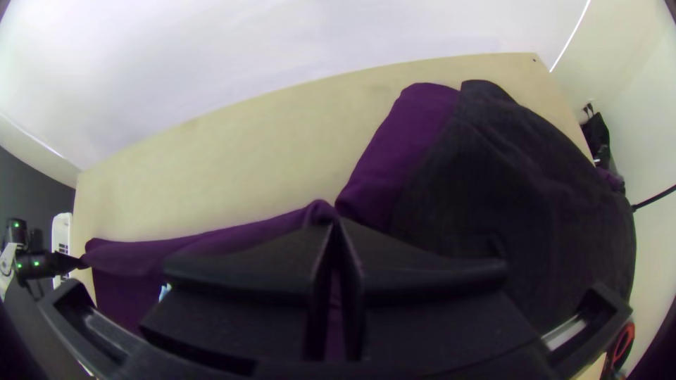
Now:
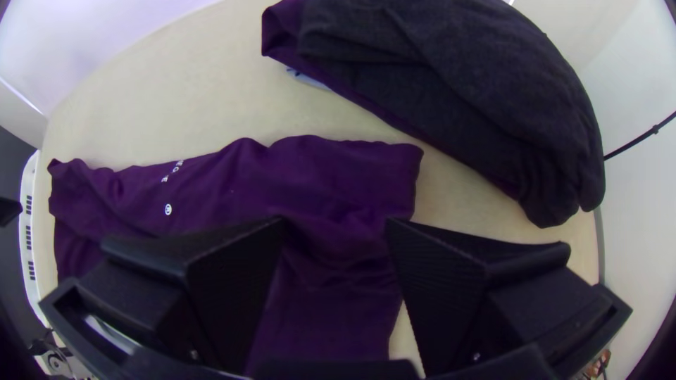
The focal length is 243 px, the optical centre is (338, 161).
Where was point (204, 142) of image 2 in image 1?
hidden
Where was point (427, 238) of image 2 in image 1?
on the gripper
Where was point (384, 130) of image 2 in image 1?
hidden
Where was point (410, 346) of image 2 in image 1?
out of view
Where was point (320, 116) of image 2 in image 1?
hidden
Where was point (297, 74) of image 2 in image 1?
hidden
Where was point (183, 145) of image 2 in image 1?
hidden
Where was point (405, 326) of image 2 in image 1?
out of view
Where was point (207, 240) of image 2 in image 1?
on the gripper
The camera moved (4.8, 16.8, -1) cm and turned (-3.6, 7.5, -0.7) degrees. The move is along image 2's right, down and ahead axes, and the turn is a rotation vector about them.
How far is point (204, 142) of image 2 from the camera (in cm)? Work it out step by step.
Same point in image 1: hidden, so can't triangulate
Estimated depth ≈ 23.6 cm
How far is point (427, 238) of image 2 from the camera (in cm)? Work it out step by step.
Same point in image 1: it moves with the camera, so can't triangulate
Estimated depth ≈ 6.7 cm
